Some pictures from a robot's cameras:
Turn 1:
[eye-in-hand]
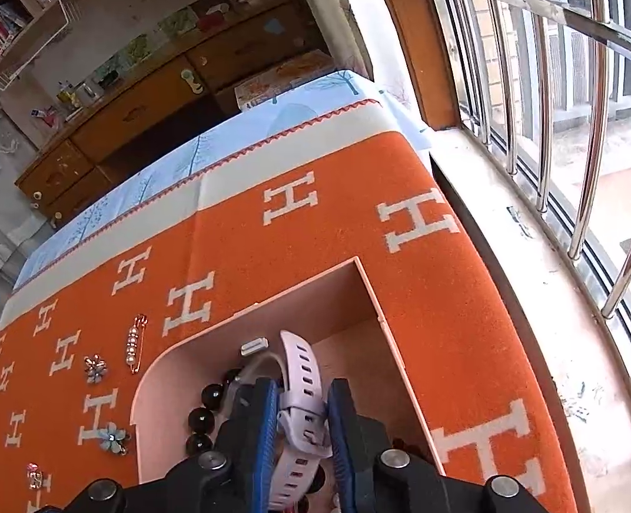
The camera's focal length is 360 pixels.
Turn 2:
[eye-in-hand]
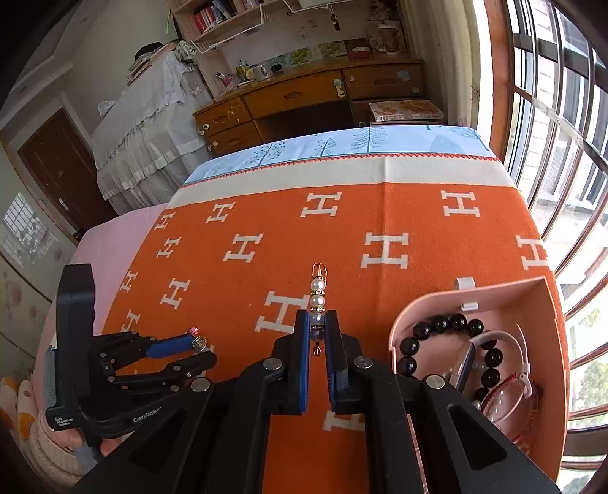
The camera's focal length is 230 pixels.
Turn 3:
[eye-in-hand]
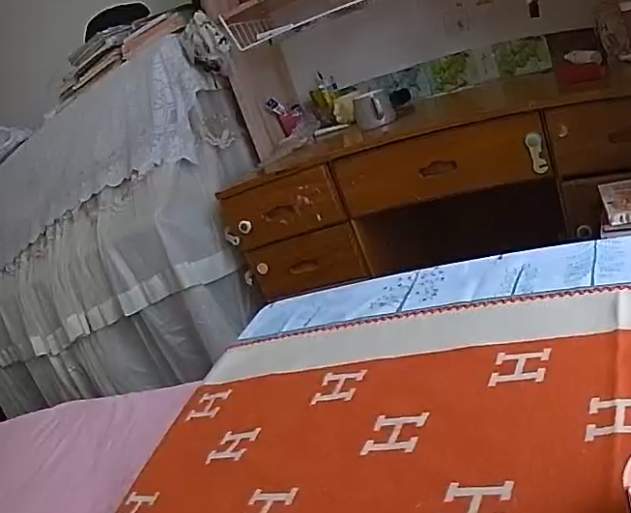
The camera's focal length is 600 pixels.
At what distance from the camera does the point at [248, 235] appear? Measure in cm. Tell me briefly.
Close to 158.6 cm.
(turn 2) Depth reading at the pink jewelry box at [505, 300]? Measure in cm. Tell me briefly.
It's 13.6 cm away.
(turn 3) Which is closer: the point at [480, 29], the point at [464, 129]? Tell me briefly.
The point at [464, 129] is the nearer one.
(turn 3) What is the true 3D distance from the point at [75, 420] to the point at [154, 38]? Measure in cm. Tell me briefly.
Best guess: 110.5 cm.
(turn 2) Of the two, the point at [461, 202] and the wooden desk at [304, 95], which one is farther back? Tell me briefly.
The wooden desk at [304, 95] is further away.
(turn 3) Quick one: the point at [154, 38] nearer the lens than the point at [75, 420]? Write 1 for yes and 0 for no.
0
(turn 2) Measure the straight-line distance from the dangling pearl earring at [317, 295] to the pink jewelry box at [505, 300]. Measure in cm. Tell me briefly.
About 15.1 cm, straight-line.
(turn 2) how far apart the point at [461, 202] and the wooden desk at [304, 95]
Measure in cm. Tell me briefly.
Straight line: 94.9 cm.
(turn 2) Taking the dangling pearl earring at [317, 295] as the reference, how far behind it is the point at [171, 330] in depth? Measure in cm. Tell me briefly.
Approximately 11.9 cm.
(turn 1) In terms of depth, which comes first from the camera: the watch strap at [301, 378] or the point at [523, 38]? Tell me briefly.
I'd say the watch strap at [301, 378].
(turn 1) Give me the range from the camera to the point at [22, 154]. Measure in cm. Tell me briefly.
I'd estimate 112.9 cm.
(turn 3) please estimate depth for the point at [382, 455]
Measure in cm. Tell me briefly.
Around 42.5 cm.
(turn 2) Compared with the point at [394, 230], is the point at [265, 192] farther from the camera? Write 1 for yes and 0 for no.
1
